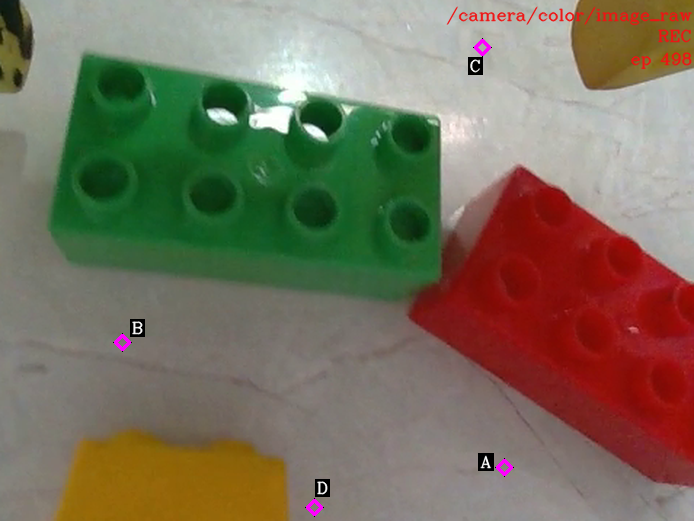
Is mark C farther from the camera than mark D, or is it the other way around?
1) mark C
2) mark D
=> 1) mark C
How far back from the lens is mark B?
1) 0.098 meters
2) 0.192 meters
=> 1) 0.098 meters
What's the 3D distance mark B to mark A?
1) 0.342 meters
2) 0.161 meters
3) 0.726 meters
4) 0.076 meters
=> 4) 0.076 meters
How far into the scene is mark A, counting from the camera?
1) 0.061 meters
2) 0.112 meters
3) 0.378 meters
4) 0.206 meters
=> 2) 0.112 meters
